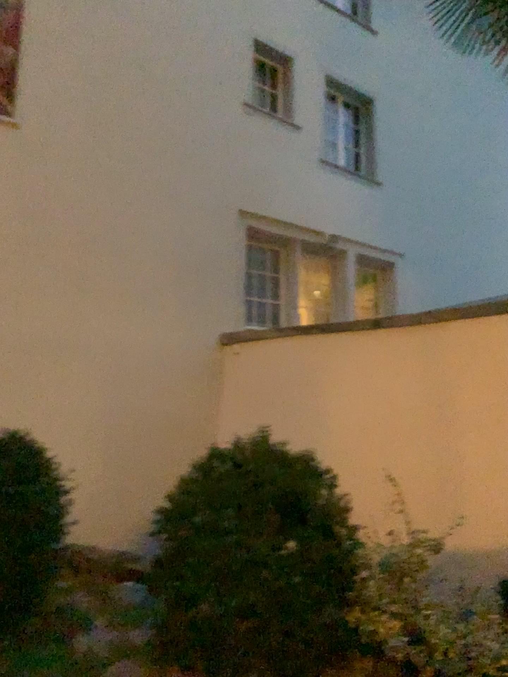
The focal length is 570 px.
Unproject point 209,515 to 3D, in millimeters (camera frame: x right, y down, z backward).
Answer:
(-191, 803, -2467)

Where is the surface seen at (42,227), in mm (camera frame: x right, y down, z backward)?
(-1800, -887, -4852)

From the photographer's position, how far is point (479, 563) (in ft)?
13.0

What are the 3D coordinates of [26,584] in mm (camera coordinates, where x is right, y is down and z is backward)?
(-1055, 1181, -2645)

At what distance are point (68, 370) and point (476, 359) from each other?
333cm

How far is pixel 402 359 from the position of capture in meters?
4.67

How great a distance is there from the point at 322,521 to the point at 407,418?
2.35 m

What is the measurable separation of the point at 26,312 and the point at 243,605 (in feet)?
10.9

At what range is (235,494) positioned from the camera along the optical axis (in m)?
2.49

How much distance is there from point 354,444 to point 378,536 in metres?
0.75

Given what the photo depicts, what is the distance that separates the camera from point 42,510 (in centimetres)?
269

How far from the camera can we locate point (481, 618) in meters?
2.22

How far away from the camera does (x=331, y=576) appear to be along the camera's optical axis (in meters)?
2.28

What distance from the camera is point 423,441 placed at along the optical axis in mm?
4426

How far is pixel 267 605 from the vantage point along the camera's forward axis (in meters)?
2.21

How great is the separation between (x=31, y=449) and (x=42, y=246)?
255cm

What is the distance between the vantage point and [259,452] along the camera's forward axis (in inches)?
104
